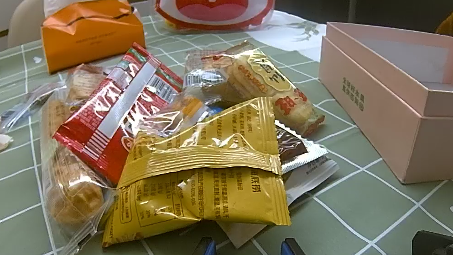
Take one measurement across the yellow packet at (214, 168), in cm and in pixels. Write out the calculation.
Actual size ≈ 8.7 cm
Edge pixels: (120, 179), (279, 161)
Size in pixels = sqrt((279 - 120)^2 + (179 - 161)^2) = 160 px
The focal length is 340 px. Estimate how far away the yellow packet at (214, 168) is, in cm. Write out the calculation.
Distance from the camera = focal length * actual size / size in pixels = 340 * 8.7 / 160 = 18.5 cm
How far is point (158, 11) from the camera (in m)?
0.539
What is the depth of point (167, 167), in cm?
16.9
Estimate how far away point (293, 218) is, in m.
0.193
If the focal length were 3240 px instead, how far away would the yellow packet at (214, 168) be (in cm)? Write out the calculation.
Distance from the camera = focal length * actual size / size in pixels = 3240 * 8.7 / 160 = 176.2 cm
